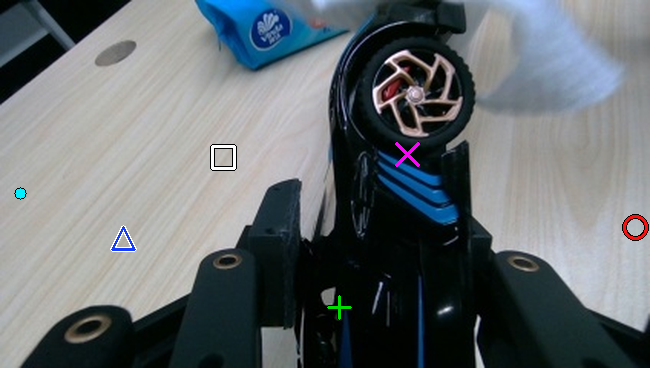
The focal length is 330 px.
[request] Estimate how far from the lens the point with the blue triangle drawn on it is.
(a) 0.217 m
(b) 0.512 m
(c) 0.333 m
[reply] a
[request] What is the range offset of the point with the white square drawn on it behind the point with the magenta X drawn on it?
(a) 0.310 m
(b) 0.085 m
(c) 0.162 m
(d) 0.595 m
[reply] c
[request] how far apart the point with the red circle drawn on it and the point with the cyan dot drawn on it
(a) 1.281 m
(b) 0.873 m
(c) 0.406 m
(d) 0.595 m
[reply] c
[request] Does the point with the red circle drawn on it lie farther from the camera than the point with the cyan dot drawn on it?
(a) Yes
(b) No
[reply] b
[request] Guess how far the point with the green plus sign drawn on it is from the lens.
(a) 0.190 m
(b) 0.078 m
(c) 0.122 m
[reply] b
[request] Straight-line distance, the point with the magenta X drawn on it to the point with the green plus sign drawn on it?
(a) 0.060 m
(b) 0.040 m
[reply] b
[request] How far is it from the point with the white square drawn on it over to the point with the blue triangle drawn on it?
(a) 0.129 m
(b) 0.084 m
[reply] b
